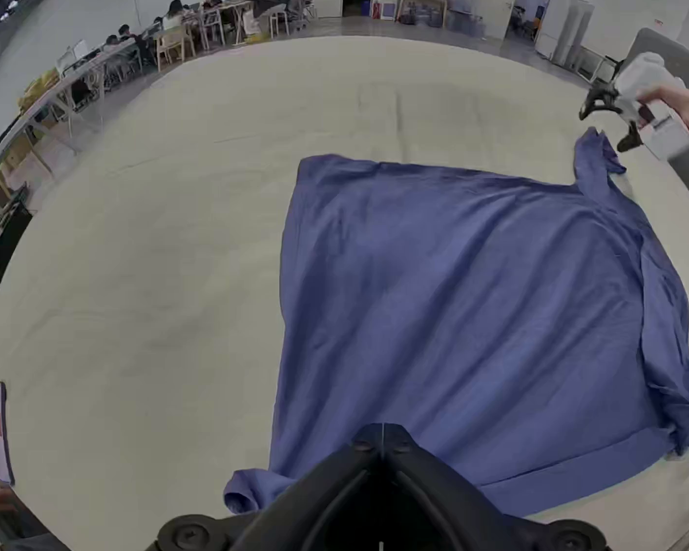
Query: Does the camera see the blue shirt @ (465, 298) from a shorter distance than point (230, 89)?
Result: yes
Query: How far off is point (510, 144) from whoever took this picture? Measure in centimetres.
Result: 36.2cm
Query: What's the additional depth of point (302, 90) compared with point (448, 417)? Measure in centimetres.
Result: 28.9cm
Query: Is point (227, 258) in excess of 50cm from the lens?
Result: no
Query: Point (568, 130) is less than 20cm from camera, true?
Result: no
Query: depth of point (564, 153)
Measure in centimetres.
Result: 36.6cm
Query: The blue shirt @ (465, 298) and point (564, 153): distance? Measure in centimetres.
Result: 40.3cm
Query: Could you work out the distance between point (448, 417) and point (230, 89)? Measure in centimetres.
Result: 74.3cm
